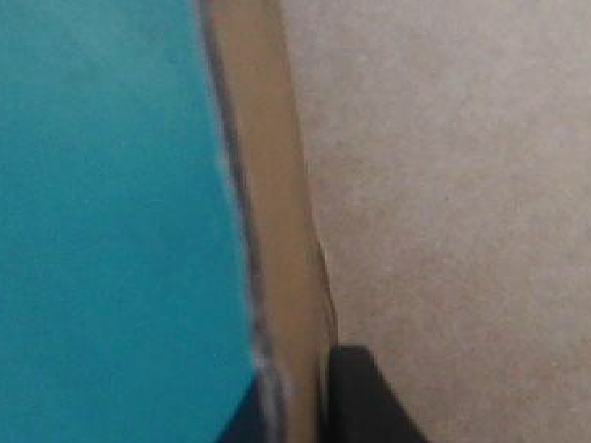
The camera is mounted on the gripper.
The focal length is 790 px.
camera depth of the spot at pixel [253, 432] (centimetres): 9.2
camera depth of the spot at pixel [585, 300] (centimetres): 22.9
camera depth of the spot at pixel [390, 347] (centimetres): 26.1
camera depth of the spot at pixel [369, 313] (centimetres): 26.0
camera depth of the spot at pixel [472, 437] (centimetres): 25.6
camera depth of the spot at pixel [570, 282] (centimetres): 22.9
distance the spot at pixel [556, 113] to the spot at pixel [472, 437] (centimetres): 10.7
